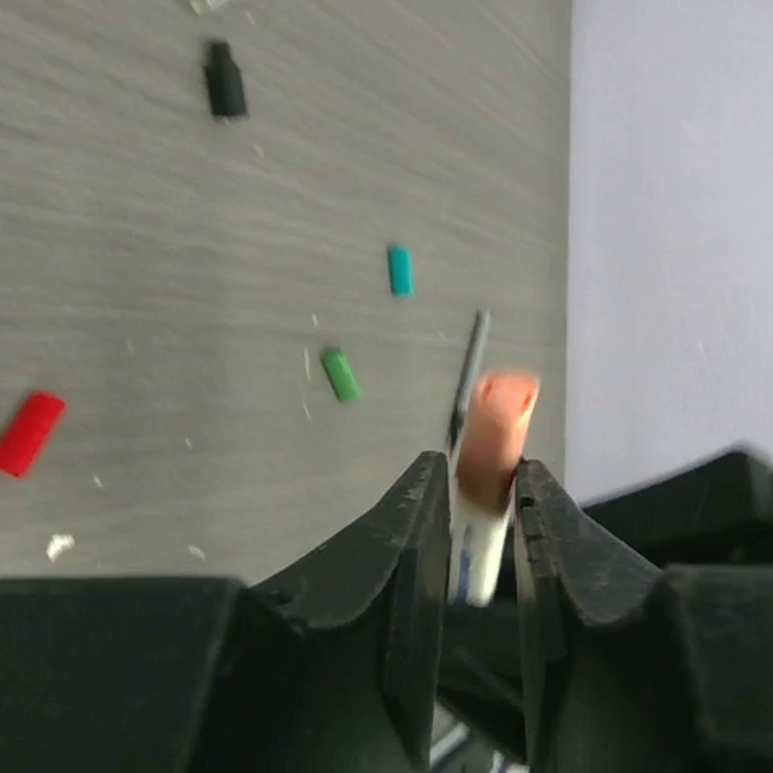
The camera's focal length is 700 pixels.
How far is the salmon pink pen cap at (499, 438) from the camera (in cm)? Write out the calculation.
True size ≈ 1.2 cm
Endpoints: (464, 429), (524, 445)
Apparent size = √((524 − 464)² + (445 − 429)²) = 62 px
Depth = focal length × true size ÷ apparent size = 700 × 1.2 ÷ 62 = 13.5 cm
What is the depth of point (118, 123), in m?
0.281
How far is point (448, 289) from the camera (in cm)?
50.8
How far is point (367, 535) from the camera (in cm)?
9.9
